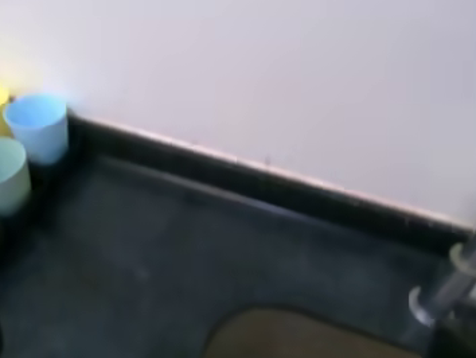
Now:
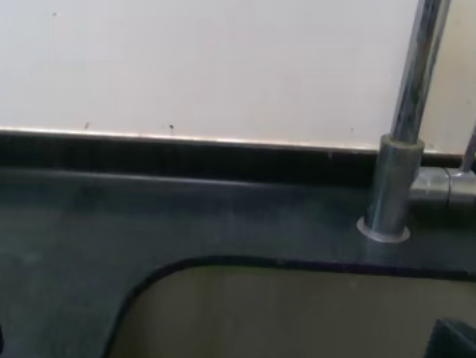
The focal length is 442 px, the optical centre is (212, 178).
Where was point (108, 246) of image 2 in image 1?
[200, 274]
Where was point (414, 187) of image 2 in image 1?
[469, 296]
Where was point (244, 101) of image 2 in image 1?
[339, 157]
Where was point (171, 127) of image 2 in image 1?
[267, 157]
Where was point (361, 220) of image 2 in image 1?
[415, 291]
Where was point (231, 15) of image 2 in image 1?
[346, 90]
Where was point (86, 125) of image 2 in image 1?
[194, 142]
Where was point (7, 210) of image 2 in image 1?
[124, 213]
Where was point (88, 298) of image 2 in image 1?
[182, 326]
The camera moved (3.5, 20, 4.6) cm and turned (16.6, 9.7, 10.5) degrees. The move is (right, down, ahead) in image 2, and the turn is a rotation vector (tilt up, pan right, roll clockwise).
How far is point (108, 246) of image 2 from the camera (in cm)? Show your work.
Same point in image 1: (200, 274)
Lens distortion: small
Corrected for the turn = (200, 274) rotated by (-16.6, -9.7, -10.5) degrees = (151, 432)
Parallax in y = 432 - 246 = 186 px
Pixels from centre = 432 - 178 = 254 px
Depth = (focal length · move down - pixels from centre · move ahead) / parallax = (442 · 20 - 254 · 4.6) / 186 = (8840 - 1168.4) / 186 = 7671.6 / 186 = 41.2 cm
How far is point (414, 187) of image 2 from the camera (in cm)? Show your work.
Same point in image 1: (469, 296)
Lens distortion: small
Corrected for the turn = (469, 296) rotated by (-16.6, -9.7, -10.5) degrees = (427, 384)
Parallax in y = 384 - 187 = 197 px
Pixels from centre = 384 - 178 = 206 px
Depth = (focal length · move down - pixels from centre · move ahead) / parallax = (442 · 20 - 206 · 4.6) / 197 = (8840 - 947.6) / 197 = 7892.4 / 197 = 40.1 cm
